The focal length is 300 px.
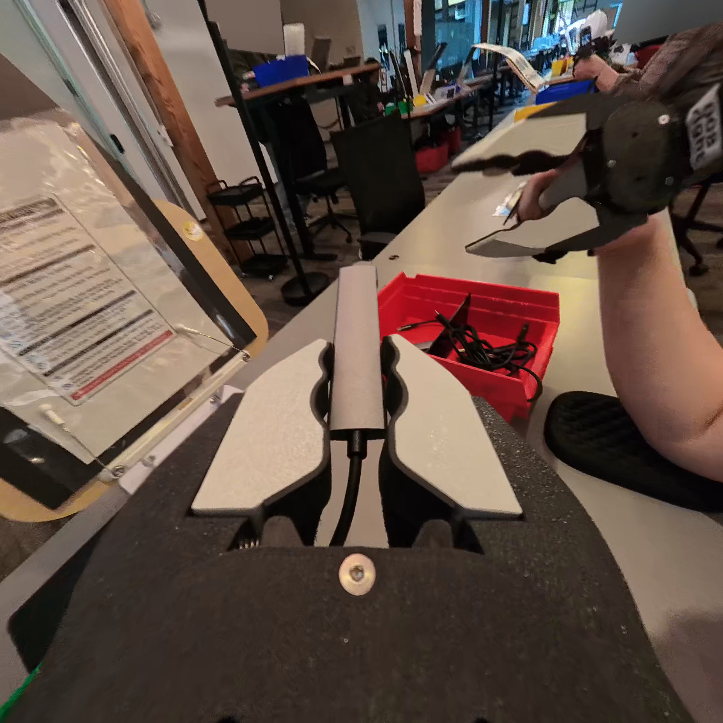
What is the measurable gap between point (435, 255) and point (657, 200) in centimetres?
75.5

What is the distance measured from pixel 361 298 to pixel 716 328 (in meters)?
2.048

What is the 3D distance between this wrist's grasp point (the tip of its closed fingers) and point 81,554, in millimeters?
531

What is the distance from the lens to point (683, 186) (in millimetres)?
214

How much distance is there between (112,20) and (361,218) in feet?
7.489

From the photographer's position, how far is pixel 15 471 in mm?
282

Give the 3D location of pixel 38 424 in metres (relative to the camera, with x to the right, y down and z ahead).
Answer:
(-0.313, 0.061, 0.294)

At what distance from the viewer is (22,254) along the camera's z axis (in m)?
0.289

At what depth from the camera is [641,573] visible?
0.296 meters

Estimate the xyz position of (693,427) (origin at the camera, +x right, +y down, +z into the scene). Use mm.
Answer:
(341, 68, 312)

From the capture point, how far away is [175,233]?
39.0cm

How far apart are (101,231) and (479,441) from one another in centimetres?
43.5

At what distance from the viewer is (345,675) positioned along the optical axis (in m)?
0.040

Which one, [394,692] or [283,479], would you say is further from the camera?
[283,479]

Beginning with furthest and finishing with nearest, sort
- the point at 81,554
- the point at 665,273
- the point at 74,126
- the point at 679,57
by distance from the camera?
the point at 679,57 → the point at 81,554 → the point at 74,126 → the point at 665,273

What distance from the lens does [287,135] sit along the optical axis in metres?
2.406

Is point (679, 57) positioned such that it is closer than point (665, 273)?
No

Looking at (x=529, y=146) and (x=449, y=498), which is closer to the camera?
(x=449, y=498)

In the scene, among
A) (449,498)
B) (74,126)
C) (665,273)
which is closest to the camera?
(449,498)

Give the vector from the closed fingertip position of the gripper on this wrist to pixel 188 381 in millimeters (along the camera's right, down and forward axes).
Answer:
(-221, 34, 245)

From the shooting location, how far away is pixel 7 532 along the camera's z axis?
1290 millimetres

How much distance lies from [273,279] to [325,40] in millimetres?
1753

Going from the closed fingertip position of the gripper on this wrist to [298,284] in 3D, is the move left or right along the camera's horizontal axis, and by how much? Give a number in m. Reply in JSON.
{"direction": "left", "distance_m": 0.485}

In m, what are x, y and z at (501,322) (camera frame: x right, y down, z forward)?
(0.254, -0.072, 0.552)

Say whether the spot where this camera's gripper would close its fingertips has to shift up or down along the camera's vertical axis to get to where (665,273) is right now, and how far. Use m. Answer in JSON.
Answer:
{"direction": "up", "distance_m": 0.076}

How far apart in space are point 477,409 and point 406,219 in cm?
164.2

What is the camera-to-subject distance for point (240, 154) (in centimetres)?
461.0
